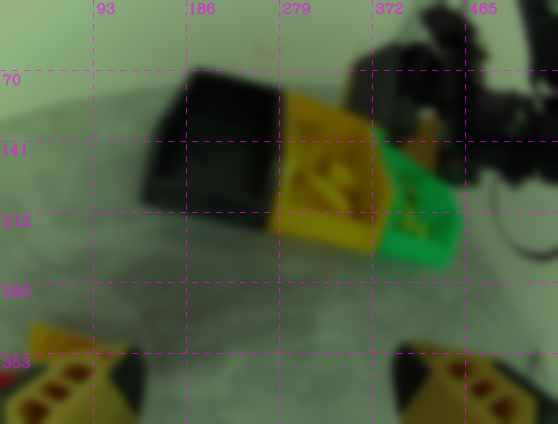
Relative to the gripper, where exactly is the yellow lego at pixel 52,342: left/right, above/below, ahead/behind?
Left: 16.7 cm, down: 7.0 cm, forward: 3.8 cm.
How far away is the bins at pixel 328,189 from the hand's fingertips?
25.1 cm.
